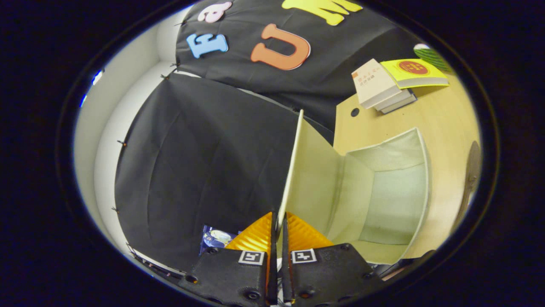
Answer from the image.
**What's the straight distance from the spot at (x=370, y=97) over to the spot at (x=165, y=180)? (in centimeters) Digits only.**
121.3

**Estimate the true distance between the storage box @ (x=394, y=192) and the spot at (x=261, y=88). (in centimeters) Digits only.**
104.5

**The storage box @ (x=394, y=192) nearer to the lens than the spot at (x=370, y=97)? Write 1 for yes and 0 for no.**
1

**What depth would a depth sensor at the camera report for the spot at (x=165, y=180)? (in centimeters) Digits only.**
72.2

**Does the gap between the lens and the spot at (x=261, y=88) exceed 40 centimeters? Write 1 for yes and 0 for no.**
1

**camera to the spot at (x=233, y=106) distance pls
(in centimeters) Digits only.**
88.2

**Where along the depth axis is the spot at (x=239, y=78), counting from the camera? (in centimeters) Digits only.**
85.1

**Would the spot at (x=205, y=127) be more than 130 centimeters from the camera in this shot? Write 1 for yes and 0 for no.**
0

